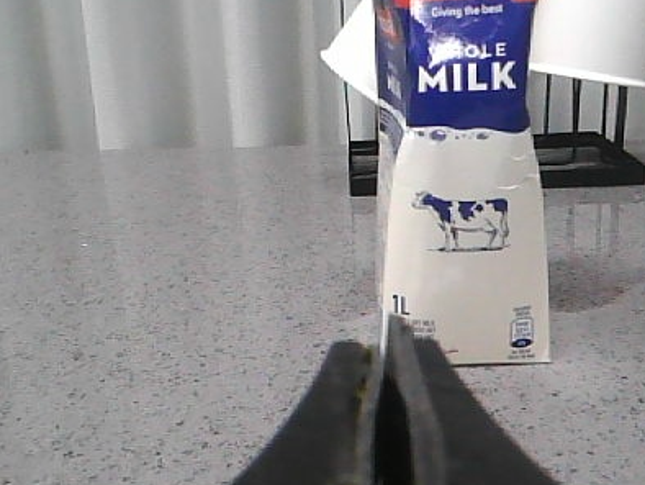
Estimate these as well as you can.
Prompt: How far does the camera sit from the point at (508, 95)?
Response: It's 11.6 inches away.

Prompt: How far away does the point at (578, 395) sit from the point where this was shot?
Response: Its depth is about 12.8 inches.

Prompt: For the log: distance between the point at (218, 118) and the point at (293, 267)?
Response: Roughly 14.6 inches.

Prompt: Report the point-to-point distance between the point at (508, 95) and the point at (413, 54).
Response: Best guess: 1.5 inches.

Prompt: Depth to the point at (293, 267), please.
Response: 18.8 inches or so.

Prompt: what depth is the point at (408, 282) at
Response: Looks like 13.2 inches.

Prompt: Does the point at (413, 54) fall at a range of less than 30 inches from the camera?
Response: yep

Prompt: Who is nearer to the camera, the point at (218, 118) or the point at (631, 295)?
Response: The point at (631, 295) is closest.

